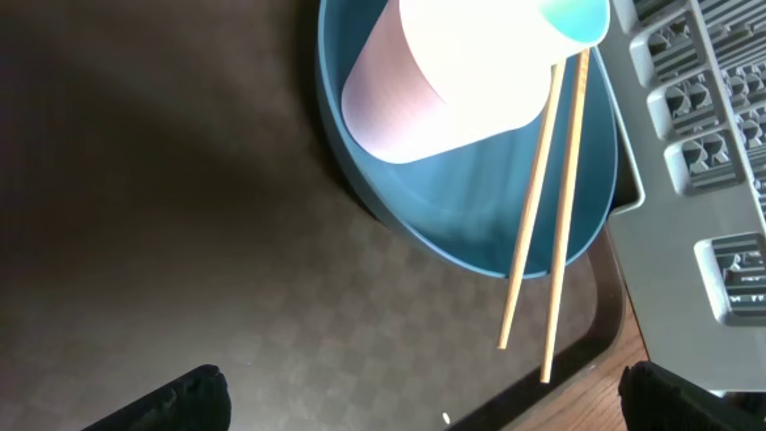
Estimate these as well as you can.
[request] How far is the blue plate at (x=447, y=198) in front of your fingers, counting only the direction they point?
(1) 0.17 m (2) 0.06 m (3) 0.10 m
[reply] (1)
[request] can u tell if the blue plate is left or right of gripper
(1) left (2) right
[reply] (2)
